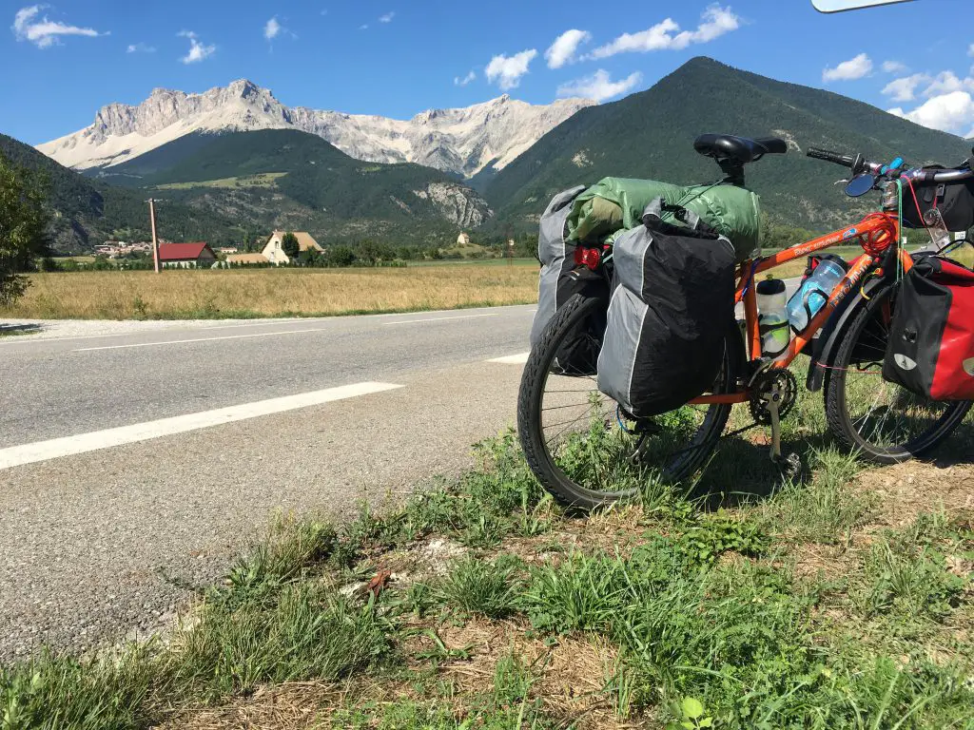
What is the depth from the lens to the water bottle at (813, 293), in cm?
321.9
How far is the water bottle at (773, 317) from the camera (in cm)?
309.0
